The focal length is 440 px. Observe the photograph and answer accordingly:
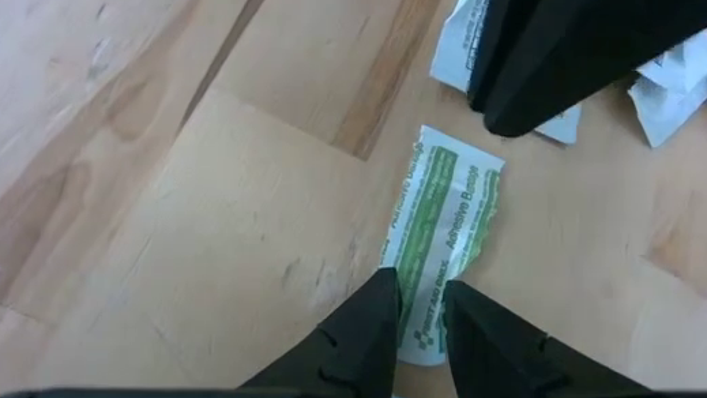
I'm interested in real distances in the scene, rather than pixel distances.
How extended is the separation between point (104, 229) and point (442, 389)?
8.9 centimetres

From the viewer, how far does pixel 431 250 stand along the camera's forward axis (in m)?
0.110

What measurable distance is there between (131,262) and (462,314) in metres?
0.076

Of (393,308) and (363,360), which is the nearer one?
(363,360)

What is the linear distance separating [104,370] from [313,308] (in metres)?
0.049

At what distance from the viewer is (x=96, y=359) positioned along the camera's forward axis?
10.0cm

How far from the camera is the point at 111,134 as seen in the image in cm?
11.0

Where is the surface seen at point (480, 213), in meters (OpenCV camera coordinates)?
(0.033, 0.004, 0.114)

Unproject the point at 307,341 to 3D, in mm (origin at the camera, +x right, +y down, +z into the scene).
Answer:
(-8, 23, 72)

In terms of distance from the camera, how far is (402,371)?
4.12 inches

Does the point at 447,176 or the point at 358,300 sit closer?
the point at 358,300

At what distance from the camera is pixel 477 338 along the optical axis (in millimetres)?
78

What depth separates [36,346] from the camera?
98mm

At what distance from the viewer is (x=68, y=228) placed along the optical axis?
0.104 meters

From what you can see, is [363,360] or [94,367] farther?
[94,367]

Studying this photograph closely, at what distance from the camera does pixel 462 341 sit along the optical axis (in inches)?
3.39
